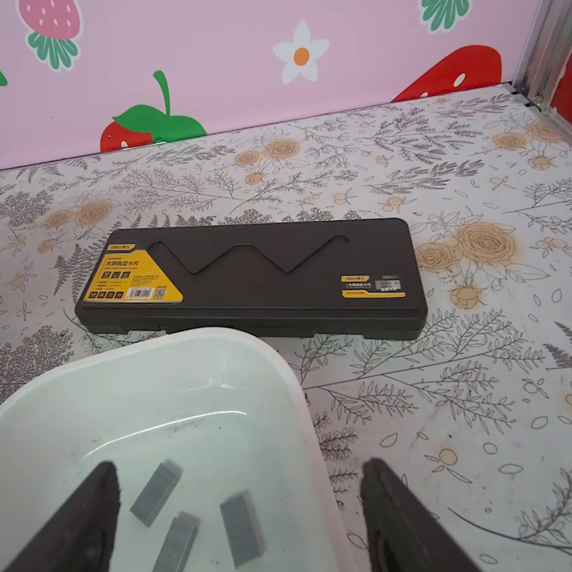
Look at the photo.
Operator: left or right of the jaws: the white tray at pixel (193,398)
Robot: Left.
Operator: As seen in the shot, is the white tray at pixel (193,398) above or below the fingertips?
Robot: Above.
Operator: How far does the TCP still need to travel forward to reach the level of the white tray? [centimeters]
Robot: Approximately 10.3 cm.
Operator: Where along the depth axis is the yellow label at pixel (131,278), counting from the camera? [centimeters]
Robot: Approximately 28.9 cm.
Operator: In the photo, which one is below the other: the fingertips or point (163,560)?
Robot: Point (163,560).
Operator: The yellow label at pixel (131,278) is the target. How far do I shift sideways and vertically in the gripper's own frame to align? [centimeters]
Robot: 8.2 cm to the left and 4.7 cm down.
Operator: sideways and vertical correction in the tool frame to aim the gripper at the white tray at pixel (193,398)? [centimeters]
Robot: 2.6 cm to the left and 7.4 cm down.
